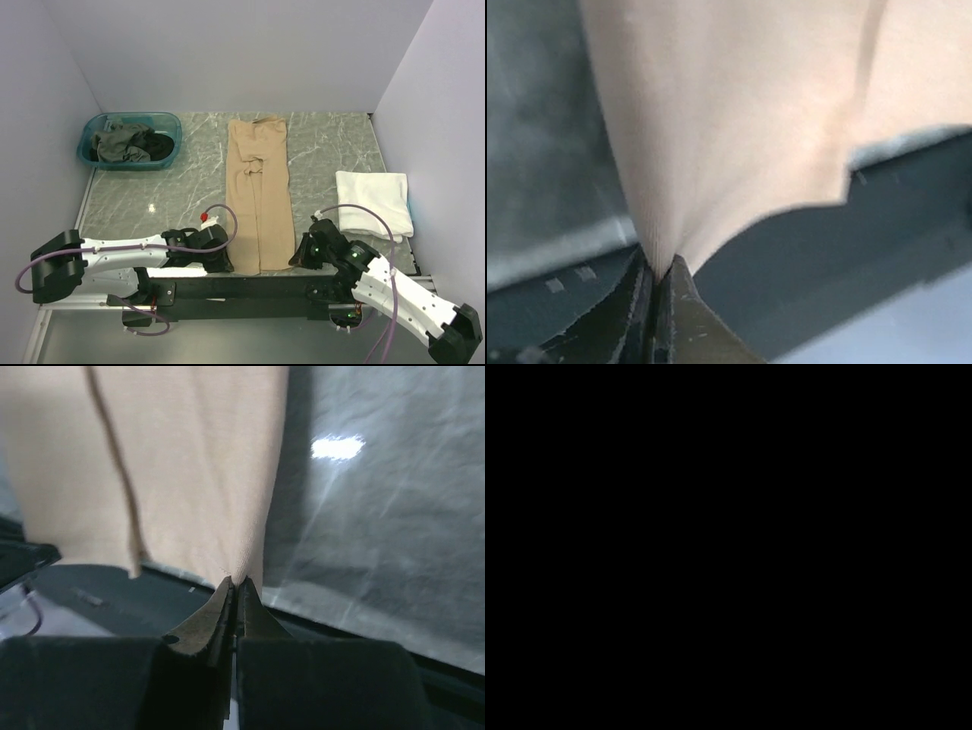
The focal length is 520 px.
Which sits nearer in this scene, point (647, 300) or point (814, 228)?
point (647, 300)

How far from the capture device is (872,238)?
0.899 feet

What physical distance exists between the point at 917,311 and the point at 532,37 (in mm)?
348

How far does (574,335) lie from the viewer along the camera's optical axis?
83 mm

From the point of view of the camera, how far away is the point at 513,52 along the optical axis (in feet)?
0.39

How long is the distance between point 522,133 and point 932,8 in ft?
0.49

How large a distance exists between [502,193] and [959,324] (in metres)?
0.45

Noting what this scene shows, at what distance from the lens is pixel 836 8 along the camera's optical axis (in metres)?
0.17

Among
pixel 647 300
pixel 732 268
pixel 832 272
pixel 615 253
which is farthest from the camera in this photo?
pixel 832 272

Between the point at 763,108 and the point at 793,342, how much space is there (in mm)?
170

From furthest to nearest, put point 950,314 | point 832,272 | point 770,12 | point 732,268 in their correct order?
point 950,314, point 832,272, point 732,268, point 770,12

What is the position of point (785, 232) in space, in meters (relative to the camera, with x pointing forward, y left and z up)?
(0.224, -0.024, -0.022)

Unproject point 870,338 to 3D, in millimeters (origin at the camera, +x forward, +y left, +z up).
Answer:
(363, -98, -109)

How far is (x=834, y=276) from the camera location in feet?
0.90

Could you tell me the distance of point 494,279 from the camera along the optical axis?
0.15 metres

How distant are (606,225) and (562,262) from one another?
0.02 meters

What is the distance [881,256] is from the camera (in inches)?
11.53

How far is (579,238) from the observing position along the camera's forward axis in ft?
0.53

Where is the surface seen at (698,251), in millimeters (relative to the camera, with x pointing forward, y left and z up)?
(168, 10, -23)

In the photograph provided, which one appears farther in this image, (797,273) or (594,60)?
(797,273)

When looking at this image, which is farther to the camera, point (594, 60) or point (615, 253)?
point (615, 253)

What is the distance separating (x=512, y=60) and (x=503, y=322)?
0.09 meters

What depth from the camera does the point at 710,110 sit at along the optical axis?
15.4 centimetres
